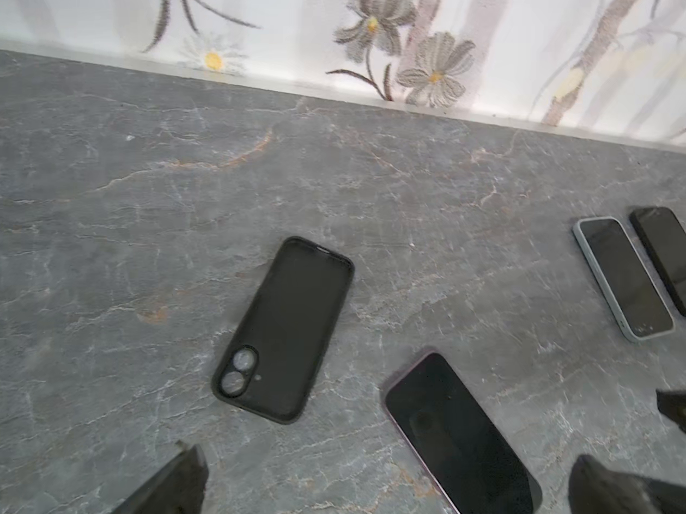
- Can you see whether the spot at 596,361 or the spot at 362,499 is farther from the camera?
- The spot at 596,361 is farther.
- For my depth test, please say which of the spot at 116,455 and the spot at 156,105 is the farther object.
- The farther one is the spot at 156,105.
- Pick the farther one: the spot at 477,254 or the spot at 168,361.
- That's the spot at 477,254.
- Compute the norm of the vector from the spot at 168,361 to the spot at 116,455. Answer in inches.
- The distance is about 2.5 in.
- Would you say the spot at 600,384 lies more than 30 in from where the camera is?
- no
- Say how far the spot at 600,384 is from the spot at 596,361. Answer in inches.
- Around 0.9 in.
